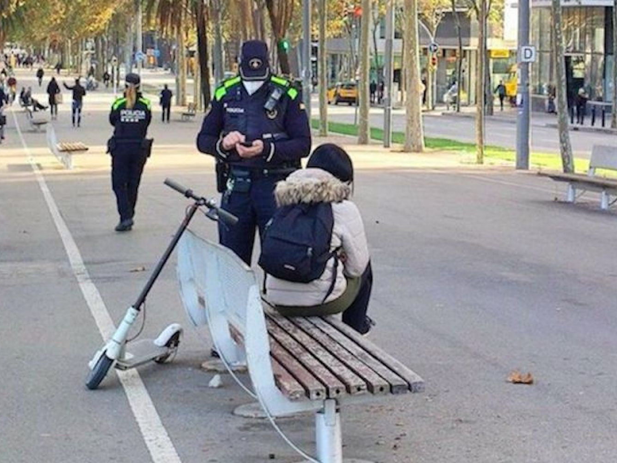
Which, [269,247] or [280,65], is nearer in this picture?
[269,247]

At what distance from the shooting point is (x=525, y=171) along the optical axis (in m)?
30.3

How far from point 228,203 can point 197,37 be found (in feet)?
184

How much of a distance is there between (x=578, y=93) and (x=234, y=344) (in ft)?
194

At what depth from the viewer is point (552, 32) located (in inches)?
1160

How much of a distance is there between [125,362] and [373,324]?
5.26ft

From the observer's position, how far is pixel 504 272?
45.2ft

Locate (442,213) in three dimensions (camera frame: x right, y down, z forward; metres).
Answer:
(1.69, -0.22, 19.85)

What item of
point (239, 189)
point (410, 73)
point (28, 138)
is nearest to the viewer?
point (239, 189)

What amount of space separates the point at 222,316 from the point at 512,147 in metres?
34.8

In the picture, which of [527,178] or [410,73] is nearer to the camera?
[527,178]

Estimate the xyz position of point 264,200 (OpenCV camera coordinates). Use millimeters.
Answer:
(-265, -184, 9379)

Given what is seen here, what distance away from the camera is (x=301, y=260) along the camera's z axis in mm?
7739

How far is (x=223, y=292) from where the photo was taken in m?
7.92

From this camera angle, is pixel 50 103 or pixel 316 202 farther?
pixel 50 103

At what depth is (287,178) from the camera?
7.99 meters

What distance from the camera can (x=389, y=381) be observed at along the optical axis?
21.5 ft

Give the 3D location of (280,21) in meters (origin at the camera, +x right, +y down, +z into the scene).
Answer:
(-0.86, -6.37, 47.68)

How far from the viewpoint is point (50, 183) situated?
26.1 m

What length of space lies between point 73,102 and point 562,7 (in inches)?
1209

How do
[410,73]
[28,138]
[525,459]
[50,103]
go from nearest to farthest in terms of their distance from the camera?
[525,459]
[410,73]
[28,138]
[50,103]

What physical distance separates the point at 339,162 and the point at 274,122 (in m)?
1.48

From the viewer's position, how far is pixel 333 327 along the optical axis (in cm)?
782
